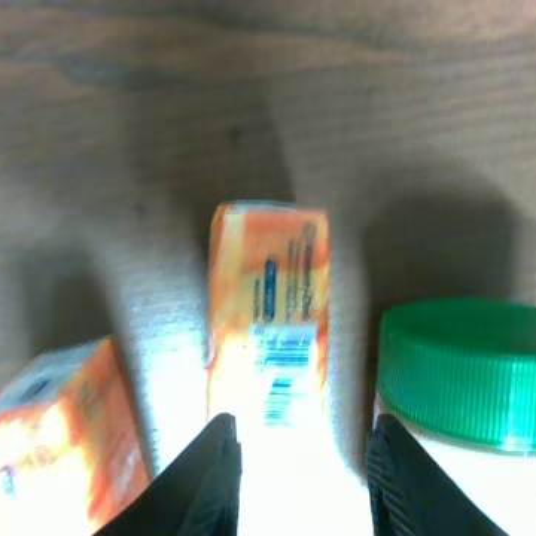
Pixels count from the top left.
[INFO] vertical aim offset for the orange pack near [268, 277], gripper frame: 2 centimetres up
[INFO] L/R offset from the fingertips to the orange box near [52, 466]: 5 centimetres left
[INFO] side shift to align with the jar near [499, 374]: 5 centimetres right
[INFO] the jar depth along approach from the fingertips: 2 centimetres
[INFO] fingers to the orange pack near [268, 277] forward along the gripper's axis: 3 centimetres
